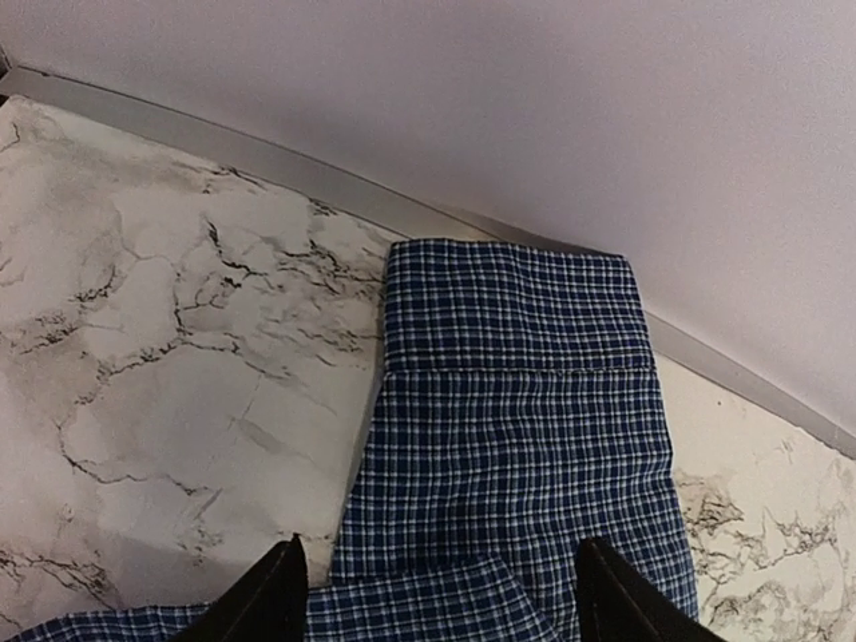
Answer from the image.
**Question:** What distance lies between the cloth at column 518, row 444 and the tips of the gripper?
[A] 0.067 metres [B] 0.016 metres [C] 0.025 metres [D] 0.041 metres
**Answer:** A

